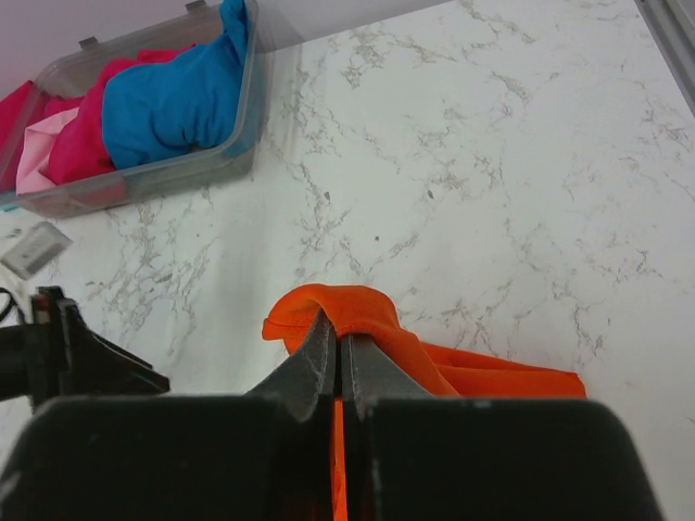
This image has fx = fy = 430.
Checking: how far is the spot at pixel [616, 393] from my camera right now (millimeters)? ~350 millimeters
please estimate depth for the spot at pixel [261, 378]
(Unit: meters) ~0.451 meters
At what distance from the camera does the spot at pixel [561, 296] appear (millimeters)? ~397 millimeters
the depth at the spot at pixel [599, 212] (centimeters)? ~42.2 centimeters
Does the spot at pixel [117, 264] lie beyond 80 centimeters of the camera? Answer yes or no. no
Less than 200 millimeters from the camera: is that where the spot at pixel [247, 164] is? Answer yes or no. no
